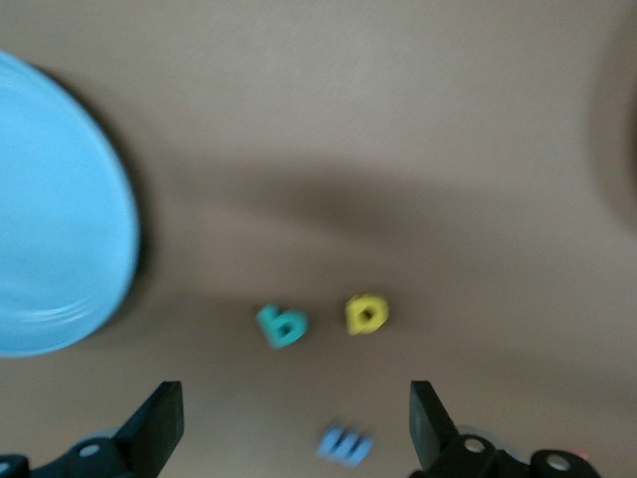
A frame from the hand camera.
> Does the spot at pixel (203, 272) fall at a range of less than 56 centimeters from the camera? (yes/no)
Yes
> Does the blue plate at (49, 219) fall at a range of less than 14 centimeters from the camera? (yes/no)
No
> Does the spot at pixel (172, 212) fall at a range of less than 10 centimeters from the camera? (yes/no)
No
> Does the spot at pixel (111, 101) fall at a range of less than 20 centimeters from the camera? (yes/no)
No
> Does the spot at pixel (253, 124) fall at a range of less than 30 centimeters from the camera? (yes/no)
Yes
